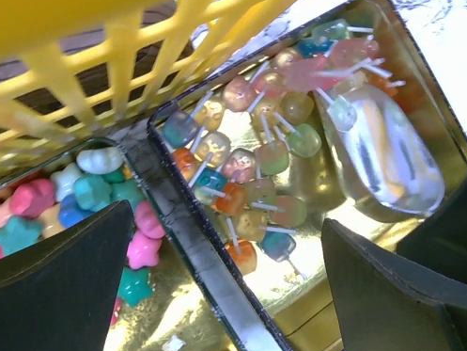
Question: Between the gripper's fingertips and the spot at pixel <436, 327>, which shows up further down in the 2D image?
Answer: the spot at pixel <436, 327>

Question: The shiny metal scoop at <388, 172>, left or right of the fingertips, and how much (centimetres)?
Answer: 9.9 to the right

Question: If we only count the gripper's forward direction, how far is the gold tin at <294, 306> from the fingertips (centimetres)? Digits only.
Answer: 0.9

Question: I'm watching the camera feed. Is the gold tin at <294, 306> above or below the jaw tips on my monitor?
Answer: below

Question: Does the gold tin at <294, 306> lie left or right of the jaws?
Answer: right

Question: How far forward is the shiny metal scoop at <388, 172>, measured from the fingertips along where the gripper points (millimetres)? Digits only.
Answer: 61

